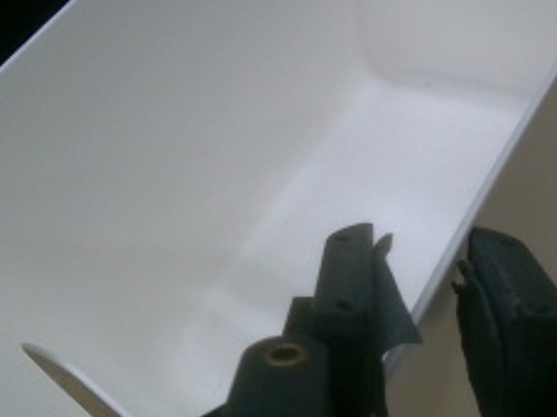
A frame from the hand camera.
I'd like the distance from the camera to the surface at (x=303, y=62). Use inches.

Roughly 11 inches.

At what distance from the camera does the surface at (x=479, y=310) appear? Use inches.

Maybe 3 inches.

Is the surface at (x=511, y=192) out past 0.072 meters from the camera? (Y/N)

Y

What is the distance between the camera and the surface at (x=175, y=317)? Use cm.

It's roughly 27 centimeters from the lens.

